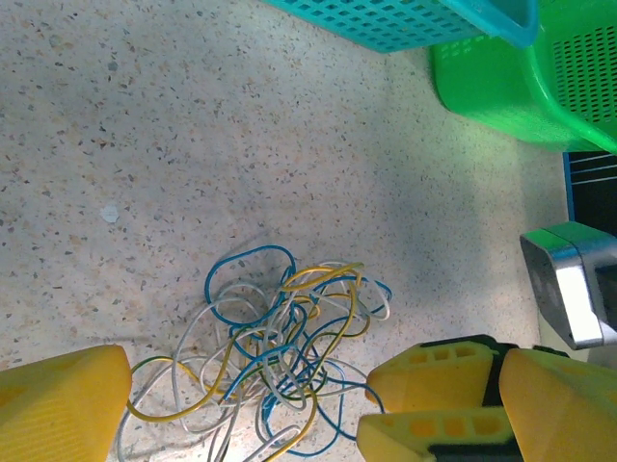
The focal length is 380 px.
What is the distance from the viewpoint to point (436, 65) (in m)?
0.350

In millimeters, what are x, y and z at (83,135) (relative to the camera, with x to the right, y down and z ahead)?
(-102, -43, 168)

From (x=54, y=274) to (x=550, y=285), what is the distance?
0.205 m

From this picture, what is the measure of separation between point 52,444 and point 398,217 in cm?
27.3

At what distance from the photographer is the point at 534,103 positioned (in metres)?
0.287

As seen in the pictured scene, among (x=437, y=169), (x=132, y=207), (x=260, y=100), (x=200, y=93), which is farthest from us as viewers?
(x=437, y=169)

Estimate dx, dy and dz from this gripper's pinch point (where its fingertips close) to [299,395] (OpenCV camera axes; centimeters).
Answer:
(-0.7, 6.5, 13.2)

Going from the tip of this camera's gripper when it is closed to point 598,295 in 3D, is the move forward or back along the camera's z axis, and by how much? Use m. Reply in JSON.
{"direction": "forward", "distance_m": 0.036}

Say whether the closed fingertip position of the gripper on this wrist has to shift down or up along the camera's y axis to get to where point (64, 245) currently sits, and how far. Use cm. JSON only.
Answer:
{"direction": "up", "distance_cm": 2.8}

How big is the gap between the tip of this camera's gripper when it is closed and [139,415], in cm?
11.9

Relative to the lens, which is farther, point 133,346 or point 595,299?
point 133,346

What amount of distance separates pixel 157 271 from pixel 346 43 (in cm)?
21.8

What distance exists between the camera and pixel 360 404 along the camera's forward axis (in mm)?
263

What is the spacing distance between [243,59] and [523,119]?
266mm

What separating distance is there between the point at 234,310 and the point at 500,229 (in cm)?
34.1

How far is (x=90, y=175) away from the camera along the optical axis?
0.169 m

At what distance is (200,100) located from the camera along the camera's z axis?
0.674ft

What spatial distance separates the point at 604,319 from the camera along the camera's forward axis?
130 mm

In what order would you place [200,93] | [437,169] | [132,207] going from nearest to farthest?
[132,207] → [200,93] → [437,169]

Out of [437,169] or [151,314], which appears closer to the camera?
[151,314]

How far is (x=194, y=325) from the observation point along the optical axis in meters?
0.193

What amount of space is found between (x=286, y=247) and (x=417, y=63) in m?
0.231

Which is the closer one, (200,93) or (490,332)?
(200,93)

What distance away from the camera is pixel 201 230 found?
0.200 metres

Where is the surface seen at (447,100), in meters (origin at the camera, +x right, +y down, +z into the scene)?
(0.133, -0.124, 0.355)

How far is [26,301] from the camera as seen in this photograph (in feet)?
0.493

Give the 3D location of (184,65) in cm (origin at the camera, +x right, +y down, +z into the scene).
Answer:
(-6.7, -8.9, 20.1)
